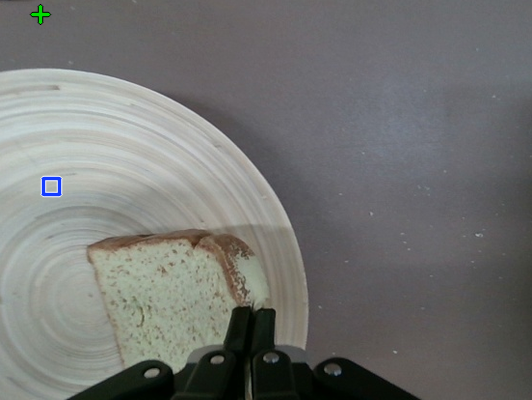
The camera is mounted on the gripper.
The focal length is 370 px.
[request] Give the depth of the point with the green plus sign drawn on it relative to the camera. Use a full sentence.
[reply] Relative to the camera, the point with the green plus sign drawn on it sits at a depth of 10.2 inches.
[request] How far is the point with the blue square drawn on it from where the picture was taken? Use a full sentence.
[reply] From the look of it, the point with the blue square drawn on it is 9.8 inches from the camera.
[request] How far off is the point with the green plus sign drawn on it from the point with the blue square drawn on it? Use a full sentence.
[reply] The actual distance between the point with the blue square drawn on it and the point with the green plus sign drawn on it is close to 4.7 inches.
